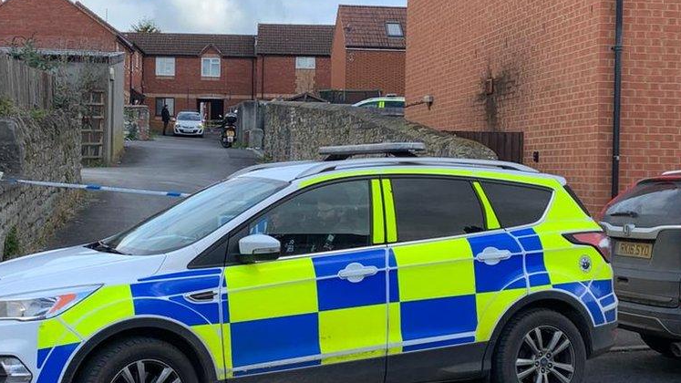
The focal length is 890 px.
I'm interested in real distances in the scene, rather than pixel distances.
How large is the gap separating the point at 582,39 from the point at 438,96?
5211 millimetres

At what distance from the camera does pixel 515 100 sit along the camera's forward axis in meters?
12.7

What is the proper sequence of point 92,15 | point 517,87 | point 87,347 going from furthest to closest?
point 92,15
point 517,87
point 87,347

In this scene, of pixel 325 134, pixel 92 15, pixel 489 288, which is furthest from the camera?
pixel 92 15

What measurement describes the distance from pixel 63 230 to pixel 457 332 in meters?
8.38

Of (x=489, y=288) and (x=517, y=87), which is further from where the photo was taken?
(x=517, y=87)

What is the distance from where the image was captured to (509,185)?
6.11 metres

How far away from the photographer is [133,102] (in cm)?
4878

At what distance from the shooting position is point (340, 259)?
5.34 metres

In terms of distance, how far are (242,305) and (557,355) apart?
229 cm

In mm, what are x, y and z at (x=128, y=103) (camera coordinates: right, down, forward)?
(-11163, -4647, 46568)

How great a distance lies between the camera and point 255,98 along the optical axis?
53904 mm

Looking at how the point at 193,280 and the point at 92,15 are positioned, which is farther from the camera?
the point at 92,15

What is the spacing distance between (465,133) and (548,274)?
288 inches

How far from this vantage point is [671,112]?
35.4ft

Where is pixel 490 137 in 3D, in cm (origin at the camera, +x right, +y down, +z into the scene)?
(212, -77, 1273)

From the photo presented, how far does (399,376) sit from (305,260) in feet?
3.15

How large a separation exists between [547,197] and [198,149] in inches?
1037

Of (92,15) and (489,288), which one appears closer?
(489,288)

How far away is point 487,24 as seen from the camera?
1371 cm

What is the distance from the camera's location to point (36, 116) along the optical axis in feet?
37.7

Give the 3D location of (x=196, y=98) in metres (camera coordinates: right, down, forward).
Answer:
(-8.94, -5.74, 54.91)

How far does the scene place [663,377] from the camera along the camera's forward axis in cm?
715
